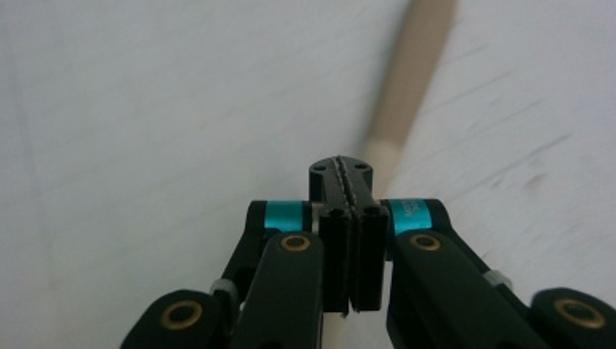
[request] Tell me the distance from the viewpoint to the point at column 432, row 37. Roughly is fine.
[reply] About 18 cm.
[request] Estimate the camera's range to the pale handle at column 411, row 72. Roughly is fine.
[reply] About 17 cm.
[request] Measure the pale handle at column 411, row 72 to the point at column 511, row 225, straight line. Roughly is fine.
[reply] About 8 cm.
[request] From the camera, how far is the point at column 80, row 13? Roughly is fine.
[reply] About 18 cm.
